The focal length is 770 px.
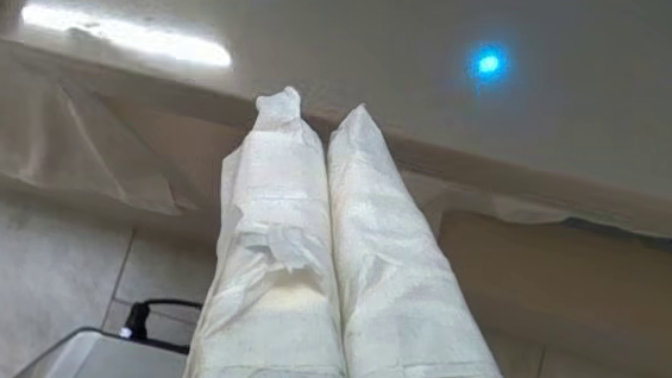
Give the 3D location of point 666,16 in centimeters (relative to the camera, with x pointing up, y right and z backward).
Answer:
(6.3, 11.9, -29.8)

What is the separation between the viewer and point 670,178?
286 millimetres

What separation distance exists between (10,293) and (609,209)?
1131 mm

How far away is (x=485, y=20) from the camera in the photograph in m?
0.304

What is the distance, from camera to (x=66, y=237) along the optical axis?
123.0cm

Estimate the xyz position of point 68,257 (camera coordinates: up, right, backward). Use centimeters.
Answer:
(-11.1, -43.9, -122.4)

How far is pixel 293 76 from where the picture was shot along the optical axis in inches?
12.10

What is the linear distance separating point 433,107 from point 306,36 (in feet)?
0.191

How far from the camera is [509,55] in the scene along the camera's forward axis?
30.0cm

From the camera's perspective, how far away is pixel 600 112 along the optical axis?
293 millimetres

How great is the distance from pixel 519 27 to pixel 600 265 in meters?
0.513

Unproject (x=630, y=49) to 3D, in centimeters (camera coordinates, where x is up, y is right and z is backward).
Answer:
(5.1, 10.7, -29.7)

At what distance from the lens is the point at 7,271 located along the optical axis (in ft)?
4.035

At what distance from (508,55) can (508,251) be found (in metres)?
0.497

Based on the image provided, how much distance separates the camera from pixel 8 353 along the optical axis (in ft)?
3.949

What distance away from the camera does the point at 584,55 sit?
0.976 feet
